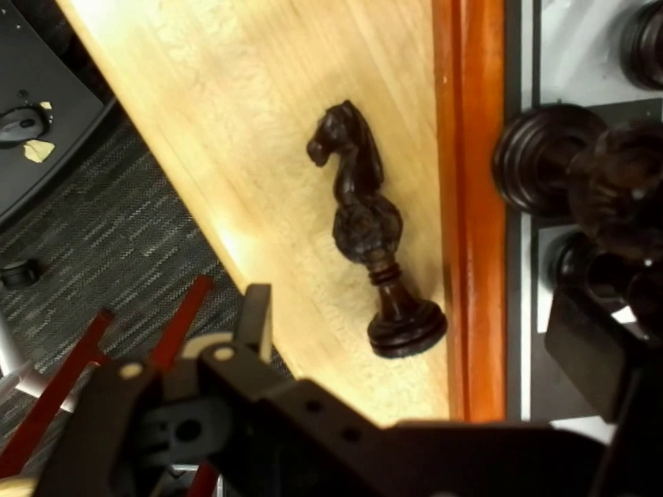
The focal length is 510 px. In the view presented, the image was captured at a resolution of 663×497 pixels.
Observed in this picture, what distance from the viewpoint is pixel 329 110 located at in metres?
0.174

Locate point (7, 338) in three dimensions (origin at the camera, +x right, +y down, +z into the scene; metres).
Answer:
(-0.730, 0.204, 1.127)

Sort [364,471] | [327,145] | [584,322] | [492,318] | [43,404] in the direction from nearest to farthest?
[364,471] → [584,322] → [327,145] → [492,318] → [43,404]

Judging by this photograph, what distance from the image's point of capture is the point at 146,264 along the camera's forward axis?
1.248m

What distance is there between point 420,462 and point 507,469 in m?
0.019

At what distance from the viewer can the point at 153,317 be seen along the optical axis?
129.8cm

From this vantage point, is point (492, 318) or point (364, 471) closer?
point (364, 471)

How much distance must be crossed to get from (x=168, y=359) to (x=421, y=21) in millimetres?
902

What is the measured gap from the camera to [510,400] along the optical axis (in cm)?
20.7

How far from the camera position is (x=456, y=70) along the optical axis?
0.550 ft

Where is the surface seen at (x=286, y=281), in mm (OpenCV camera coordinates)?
(-18, 14, 205)

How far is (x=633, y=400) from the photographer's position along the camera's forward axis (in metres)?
0.094

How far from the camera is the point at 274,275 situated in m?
0.204

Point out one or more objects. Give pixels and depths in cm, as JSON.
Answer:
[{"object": "board", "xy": [477, 172], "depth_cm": 17.5}, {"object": "table", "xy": [263, 68], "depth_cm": 17.9}]

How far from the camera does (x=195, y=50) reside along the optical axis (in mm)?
177

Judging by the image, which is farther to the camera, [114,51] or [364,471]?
[114,51]

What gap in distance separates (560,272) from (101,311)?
4.240 ft

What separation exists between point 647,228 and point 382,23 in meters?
0.113
